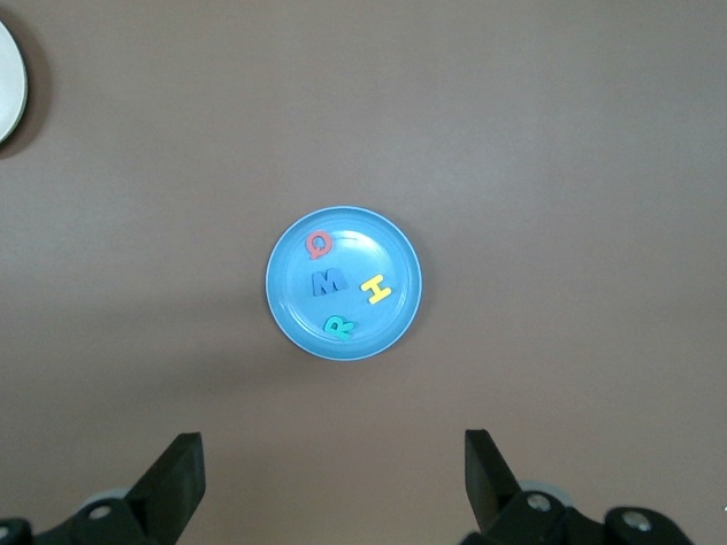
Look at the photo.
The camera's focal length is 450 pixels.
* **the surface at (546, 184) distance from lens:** 572 mm.
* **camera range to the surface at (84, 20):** 551 mm.
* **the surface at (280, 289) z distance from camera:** 574 mm.
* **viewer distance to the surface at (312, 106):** 563 mm.
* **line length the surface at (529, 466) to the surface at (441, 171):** 424 mm.
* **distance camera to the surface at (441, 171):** 572 mm.
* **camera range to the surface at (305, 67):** 558 mm.
